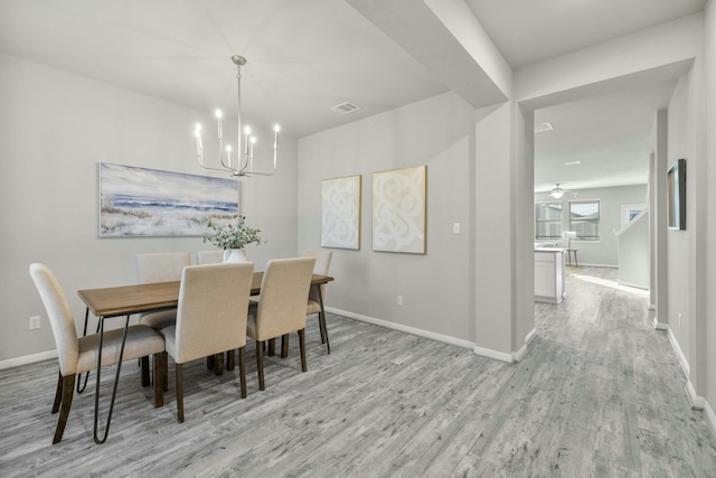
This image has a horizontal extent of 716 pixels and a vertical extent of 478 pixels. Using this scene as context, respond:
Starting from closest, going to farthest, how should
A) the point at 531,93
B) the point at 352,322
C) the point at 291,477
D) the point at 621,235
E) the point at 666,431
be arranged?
1. the point at 291,477
2. the point at 666,431
3. the point at 531,93
4. the point at 352,322
5. the point at 621,235

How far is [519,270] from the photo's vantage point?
3.02 m

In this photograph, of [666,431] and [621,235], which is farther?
[621,235]

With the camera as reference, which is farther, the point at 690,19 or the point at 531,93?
the point at 531,93

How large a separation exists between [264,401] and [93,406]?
1.11 m

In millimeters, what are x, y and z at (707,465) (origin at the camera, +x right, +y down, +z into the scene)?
(1771, 1145, 1604)

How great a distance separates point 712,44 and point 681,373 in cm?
245

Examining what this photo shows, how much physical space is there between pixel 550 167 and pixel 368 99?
535 centimetres

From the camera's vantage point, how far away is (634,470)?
1.58 meters

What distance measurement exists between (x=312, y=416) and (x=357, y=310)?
227 centimetres

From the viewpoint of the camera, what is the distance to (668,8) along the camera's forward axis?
6.71 feet

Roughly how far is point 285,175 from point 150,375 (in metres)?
3.16

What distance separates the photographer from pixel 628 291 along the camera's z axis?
6113mm

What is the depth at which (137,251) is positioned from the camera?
3.43m

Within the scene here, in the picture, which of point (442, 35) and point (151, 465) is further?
point (442, 35)

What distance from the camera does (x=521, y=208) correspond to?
3064 millimetres

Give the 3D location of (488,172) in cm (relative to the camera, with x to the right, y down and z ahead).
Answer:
(122, -62, 296)

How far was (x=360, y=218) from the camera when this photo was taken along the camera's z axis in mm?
4215

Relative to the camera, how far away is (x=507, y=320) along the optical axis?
2.86 meters

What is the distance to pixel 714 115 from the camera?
182 centimetres

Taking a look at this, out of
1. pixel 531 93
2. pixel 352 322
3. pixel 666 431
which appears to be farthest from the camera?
pixel 352 322

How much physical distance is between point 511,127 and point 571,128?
7.41 ft

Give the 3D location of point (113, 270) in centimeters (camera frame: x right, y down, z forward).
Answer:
(-253, 32, 328)
